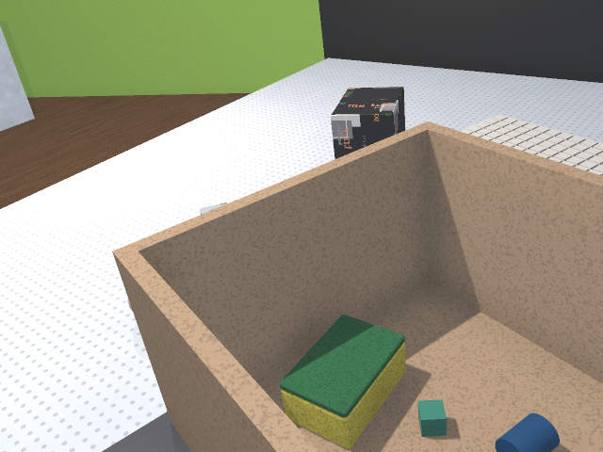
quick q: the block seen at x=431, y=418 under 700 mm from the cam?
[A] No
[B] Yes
B
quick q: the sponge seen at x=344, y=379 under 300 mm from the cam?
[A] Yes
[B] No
B
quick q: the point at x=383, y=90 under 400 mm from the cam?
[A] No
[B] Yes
A
